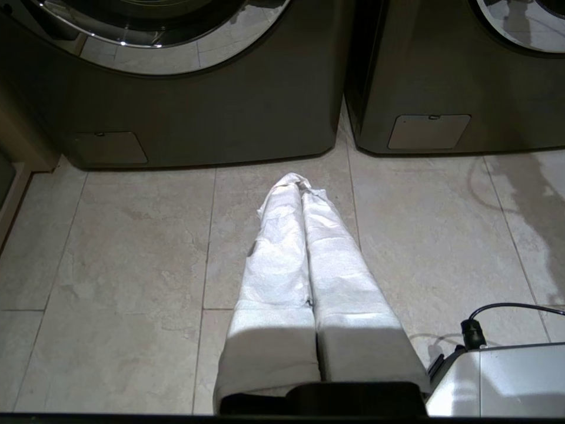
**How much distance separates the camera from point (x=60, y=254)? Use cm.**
87.1

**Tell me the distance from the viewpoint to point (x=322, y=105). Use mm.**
838

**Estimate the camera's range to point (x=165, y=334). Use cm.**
76.9

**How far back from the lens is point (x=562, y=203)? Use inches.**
35.2

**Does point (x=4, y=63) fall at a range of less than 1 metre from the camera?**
Yes.

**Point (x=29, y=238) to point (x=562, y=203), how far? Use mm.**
1263

